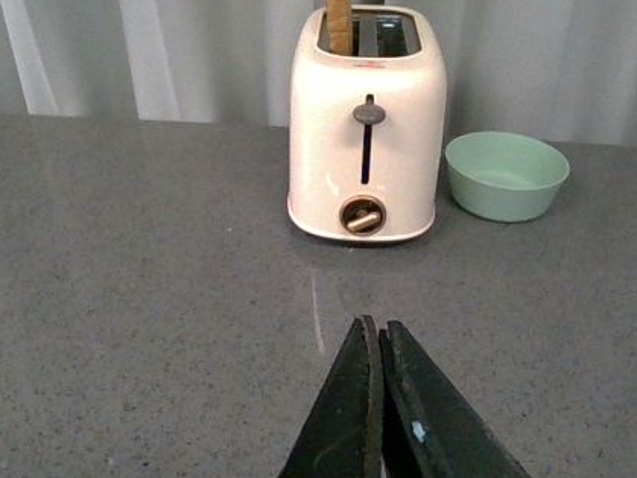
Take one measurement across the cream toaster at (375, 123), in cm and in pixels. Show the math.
True span ≈ 12.2 cm
Edge pixels: (291, 121), (443, 125)
Span in the image = √((443 - 291)² + (125 - 121)²) = 152 px
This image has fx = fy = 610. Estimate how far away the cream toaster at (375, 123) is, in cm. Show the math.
Depth = focal length × true span / span in the image = 610 × 12.2 / 152 = 49.0 cm
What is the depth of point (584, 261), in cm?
53.6
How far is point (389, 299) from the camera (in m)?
0.488
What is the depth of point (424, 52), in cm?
50.2
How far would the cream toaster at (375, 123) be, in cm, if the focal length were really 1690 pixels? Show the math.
Depth = focal length × true span / span in the image = 1690 × 12.2 / 152 = 135.6 cm
